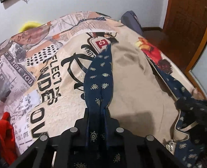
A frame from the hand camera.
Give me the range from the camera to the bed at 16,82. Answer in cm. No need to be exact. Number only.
21
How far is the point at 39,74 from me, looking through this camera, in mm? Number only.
224
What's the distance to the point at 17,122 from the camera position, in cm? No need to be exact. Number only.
13
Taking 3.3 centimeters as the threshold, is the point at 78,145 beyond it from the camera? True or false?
True
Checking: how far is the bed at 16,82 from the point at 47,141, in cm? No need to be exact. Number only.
26
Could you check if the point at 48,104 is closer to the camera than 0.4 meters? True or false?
True
